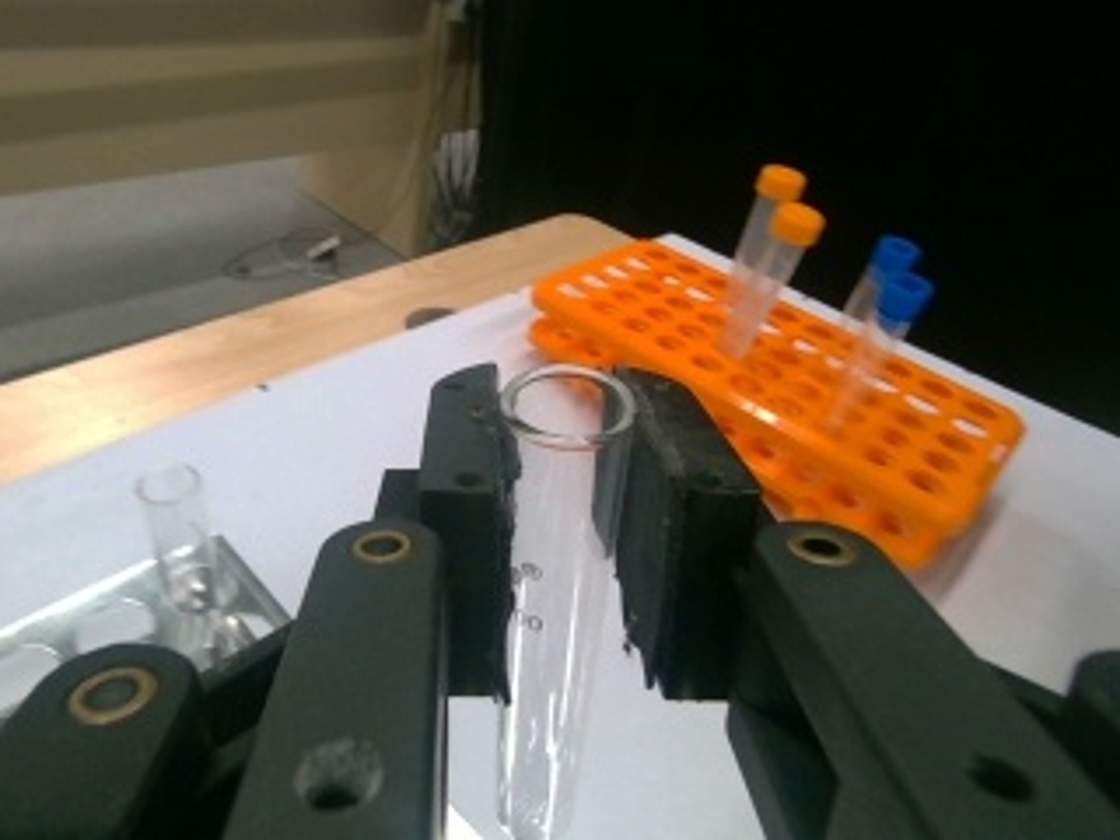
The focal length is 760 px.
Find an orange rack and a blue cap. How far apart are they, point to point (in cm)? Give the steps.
Orange rack: pixel (890, 474), depth ~ 33.3 cm
Blue cap: pixel (904, 288), depth ~ 30.1 cm
Offset across the image ~ 7.7 cm
Depth offset = 33.3 - 30.1 = 3.2 cm
Distance = sqrt(offset across the image**2 + depth offset**2) = sqrt(7.7**2 + 3.2**2) = 8.3 cm
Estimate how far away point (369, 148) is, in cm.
177.9
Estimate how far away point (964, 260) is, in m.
0.981
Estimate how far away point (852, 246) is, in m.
1.097
